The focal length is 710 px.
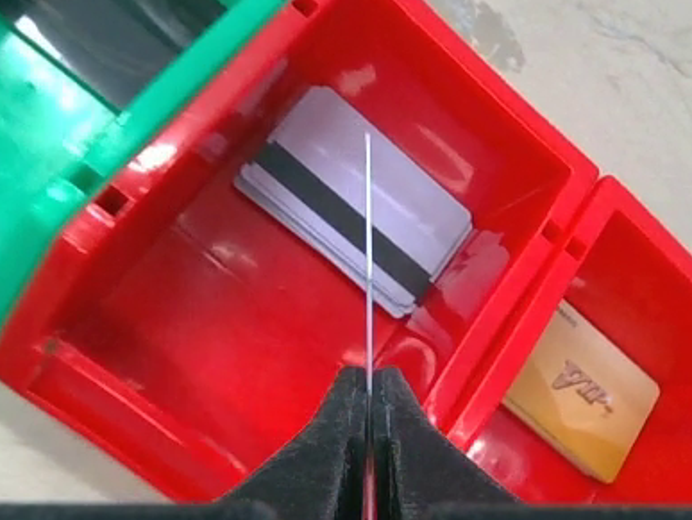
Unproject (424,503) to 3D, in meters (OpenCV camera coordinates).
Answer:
(0.009, 0.027, 0.076)

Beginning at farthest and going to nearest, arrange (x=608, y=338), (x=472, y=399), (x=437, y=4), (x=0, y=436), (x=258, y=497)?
1. (x=437, y=4)
2. (x=608, y=338)
3. (x=0, y=436)
4. (x=472, y=399)
5. (x=258, y=497)

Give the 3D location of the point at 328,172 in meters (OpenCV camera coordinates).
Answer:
(-0.007, -0.036, 0.292)

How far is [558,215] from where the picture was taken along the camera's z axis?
0.799 feet

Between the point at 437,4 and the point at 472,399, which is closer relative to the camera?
the point at 472,399

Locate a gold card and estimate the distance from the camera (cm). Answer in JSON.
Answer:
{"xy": [578, 390], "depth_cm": 29.3}

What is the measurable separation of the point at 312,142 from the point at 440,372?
11.9 centimetres

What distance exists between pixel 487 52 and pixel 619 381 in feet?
0.553

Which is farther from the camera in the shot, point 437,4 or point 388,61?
point 437,4

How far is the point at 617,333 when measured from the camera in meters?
0.300

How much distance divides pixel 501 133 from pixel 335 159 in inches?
2.80

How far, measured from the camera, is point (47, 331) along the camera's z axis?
213mm

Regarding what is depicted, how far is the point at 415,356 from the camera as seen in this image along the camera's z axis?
25.0 cm

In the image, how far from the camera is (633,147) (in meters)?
0.363

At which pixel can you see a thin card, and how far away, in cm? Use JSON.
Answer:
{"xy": [372, 251], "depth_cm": 28.9}

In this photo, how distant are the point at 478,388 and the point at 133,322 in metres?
0.131

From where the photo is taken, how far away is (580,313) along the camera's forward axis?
0.997 ft

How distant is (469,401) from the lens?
8.37 inches

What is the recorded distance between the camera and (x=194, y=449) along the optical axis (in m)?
0.220
